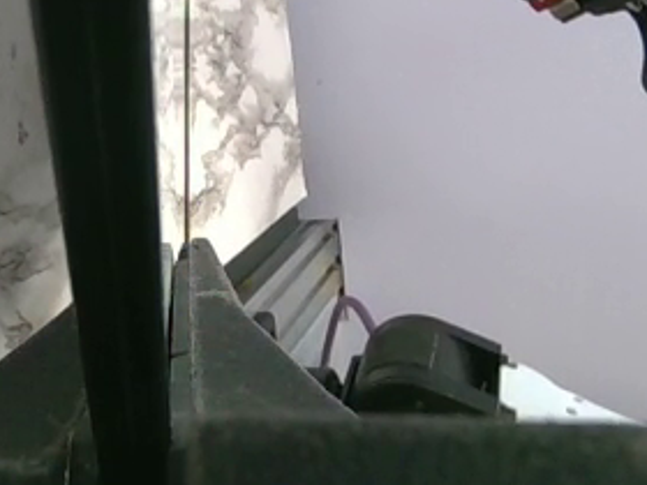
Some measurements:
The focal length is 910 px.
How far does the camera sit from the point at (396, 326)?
Its depth is about 50.9 centimetres.
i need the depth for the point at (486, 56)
It's about 73.0 centimetres away.
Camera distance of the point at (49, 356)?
That's 9.3 centimetres.
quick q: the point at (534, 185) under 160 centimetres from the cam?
Yes.
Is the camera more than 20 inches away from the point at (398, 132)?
Yes.
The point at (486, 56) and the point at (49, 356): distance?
I get 67.5 centimetres.
